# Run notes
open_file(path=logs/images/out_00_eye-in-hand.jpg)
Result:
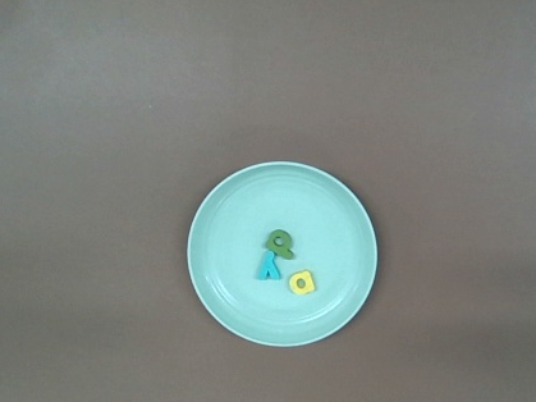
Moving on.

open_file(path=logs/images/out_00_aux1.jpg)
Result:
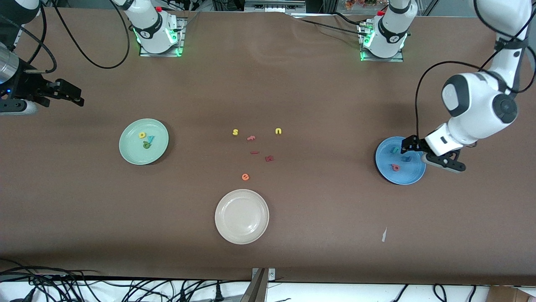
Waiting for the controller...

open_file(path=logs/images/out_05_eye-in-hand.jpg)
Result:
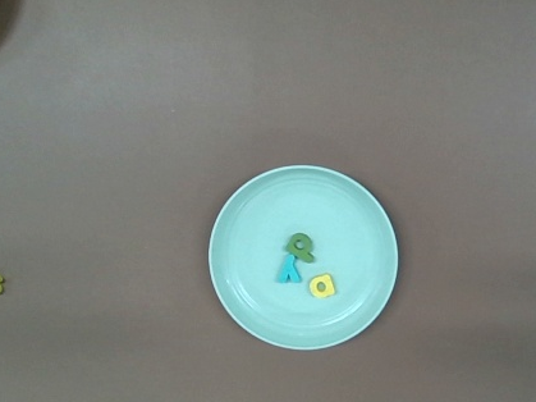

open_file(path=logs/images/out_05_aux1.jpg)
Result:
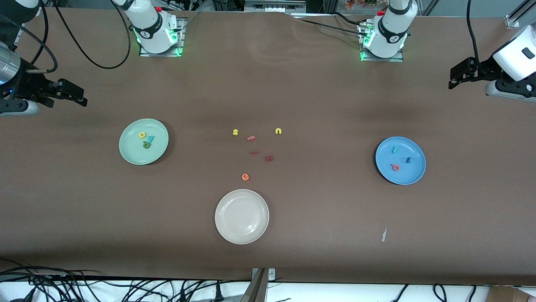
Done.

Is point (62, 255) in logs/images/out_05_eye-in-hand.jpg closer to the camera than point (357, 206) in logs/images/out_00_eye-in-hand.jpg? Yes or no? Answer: No.
